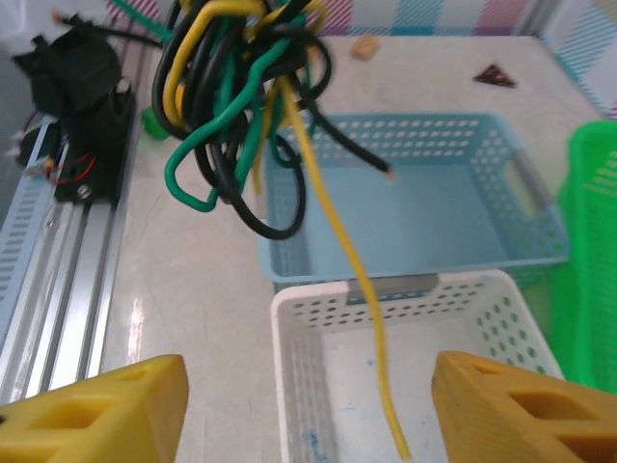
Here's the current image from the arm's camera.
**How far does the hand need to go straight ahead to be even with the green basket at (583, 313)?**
approximately 169 mm

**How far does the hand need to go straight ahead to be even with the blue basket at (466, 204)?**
approximately 371 mm

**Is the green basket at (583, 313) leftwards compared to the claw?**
no

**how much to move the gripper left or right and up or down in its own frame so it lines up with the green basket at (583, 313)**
217 mm right / 114 mm down

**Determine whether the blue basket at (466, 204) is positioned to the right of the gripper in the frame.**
yes

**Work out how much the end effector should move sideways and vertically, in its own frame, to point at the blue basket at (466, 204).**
199 mm right / 104 mm down

